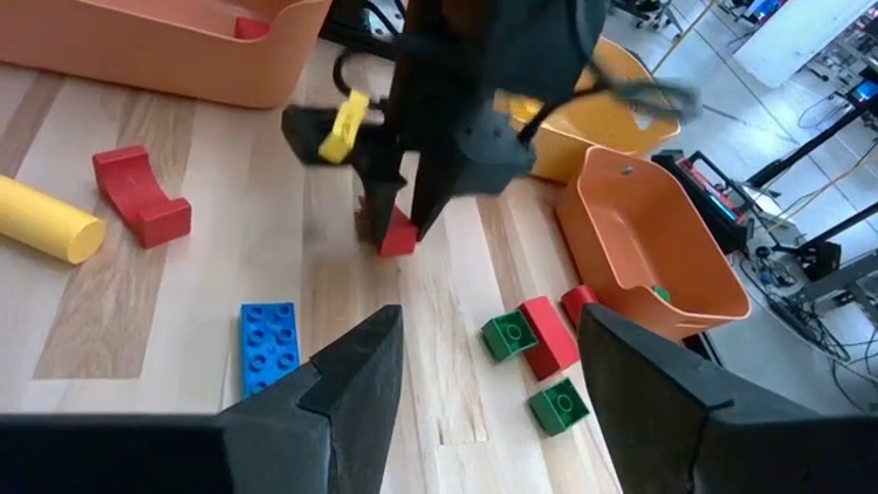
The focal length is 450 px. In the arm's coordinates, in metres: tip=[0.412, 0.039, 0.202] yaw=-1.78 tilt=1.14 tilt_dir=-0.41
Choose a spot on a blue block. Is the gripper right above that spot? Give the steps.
Blue block: at (269, 343)
Going straight down, the gripper lands: below the image
Error right in the image ≈ -0.050 m
Error up in the image ≈ 0.078 m
Image right, in the arm's axes = (cos(yaw), sin(yaw)) = (cos(-1.78), sin(-1.78)) = (-0.208, -0.978)
Image up, in the arm's axes = (-sin(yaw), cos(yaw)) = (0.978, -0.208)
Move = error right * image right + error up * image up = -0.050 * (-0.208, -0.978) + 0.078 * (0.978, -0.208) = (0.087, 0.033) m
New position = tip + move = (0.412, 0.039) + (0.087, 0.033) = (0.499, 0.072) m
Length of the move = sqrt(0.087^2 + 0.033^2) = 0.093 m
Lined up (within 0.02 m)? 0.093 >= 0.02, so no
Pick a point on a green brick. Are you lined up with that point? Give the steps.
Green brick: at (556, 404)
Going straight down, the gripper lands: below the image
Error right in the image ≈ 0.159 m
Error up in the image ≈ 0.080 m
Image right, in the arm's axes = (cos(yaw), sin(yaw)) = (cos(-1.78), sin(-1.78)) = (-0.208, -0.978)
Image up, in the arm's axes = (-sin(yaw), cos(yaw)) = (0.978, -0.208)
Move = error right * image right + error up * image up = 0.159 * (-0.208, -0.978) + 0.080 * (0.978, -0.208) = (0.045, -0.172) m
New position = tip + move = (0.412, 0.039) + (0.045, -0.172) = (0.457, -0.133) m
Length of the move = sqrt(0.045^2 + (-0.172)^2) = 0.178 m
Lined up (within 0.02 m)? 0.178 >= 0.02, so no
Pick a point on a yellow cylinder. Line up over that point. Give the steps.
Yellow cylinder: at (41, 221)
Going straight down, the gripper lands: below the image
Error right in the image ≈ -0.186 m
Error up in the image ≈ 0.114 m
Image right, in the arm's axes = (cos(yaw), sin(yaw)) = (cos(-1.78), sin(-1.78)) = (-0.208, -0.978)
Image up, in the arm's axes = (-sin(yaw), cos(yaw)) = (0.978, -0.208)
Move = error right * image right + error up * image up = -0.186 * (-0.208, -0.978) + 0.114 * (0.978, -0.208) = (0.150, 0.158) m
New position = tip + move = (0.412, 0.039) + (0.150, 0.158) = (0.562, 0.197) m
Length of the move = sqrt(0.150^2 + 0.158^2) = 0.218 m
Lined up already (within 0.02 m)? 0.218 >= 0.02, so no
